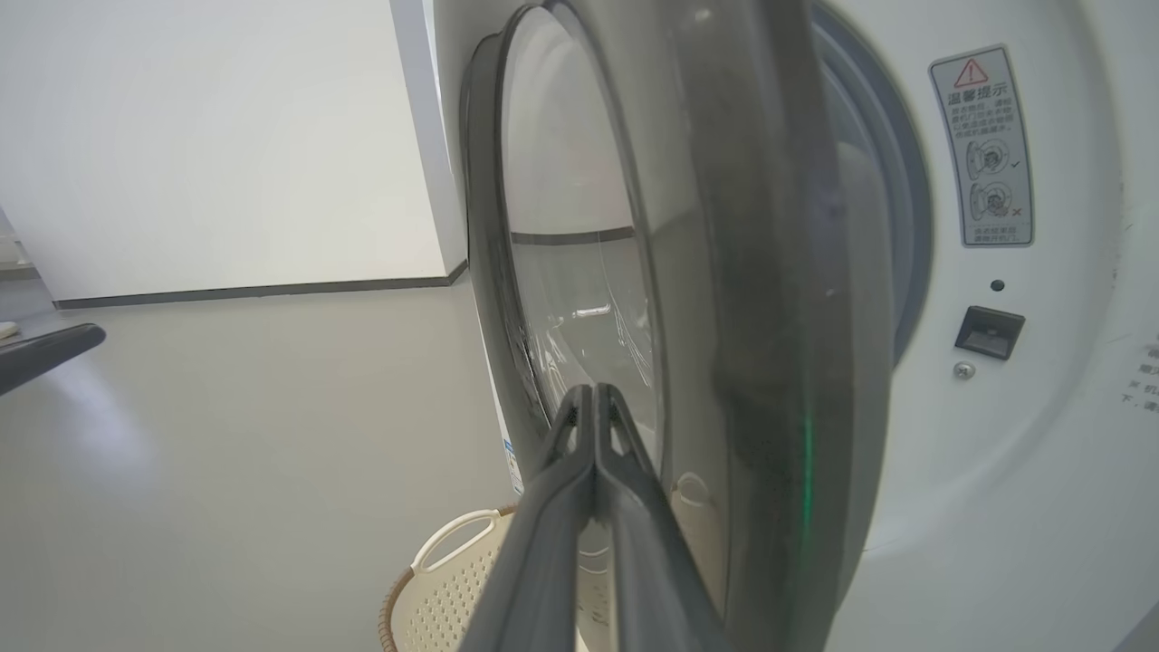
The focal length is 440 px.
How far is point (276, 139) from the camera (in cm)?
148.3
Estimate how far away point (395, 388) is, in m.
1.017
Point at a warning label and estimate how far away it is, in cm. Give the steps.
Location: (972, 75)
Opposite edges: (968, 53), (1005, 245)
Size in pixels = sqrt((1005 - 968)^2 + (245 - 53)^2) = 196 px
Physical size ≈ 7.7 cm
Depth = focal length * physical size / size in pixels = 440 * 7.7 / 196 = 17.3 cm
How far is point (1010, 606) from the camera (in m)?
0.195
